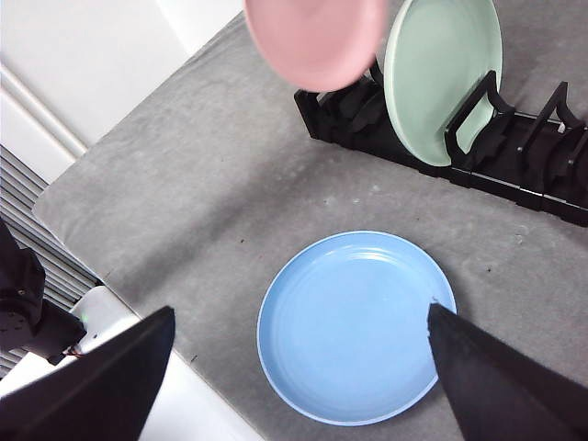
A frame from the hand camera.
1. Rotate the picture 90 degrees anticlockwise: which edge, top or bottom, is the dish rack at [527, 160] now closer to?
Top.
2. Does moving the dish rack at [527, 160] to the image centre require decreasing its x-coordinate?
Yes.
